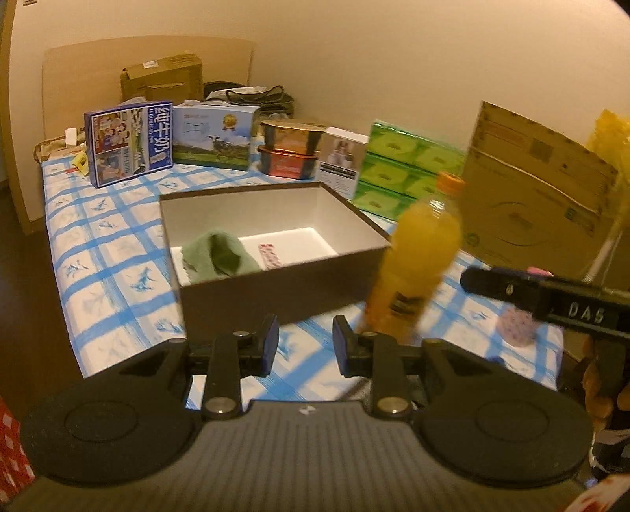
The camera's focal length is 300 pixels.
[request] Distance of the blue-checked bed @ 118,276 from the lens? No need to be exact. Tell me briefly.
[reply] Roughly 44 cm.
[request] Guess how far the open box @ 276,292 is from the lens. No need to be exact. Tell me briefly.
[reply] Approximately 38 cm.
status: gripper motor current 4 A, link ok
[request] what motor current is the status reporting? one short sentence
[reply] The gripper motor current is 4 A.
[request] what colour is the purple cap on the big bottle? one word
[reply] Orange
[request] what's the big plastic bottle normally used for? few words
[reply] Holding liquid
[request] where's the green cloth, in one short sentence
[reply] The green cloth is inside the open box.
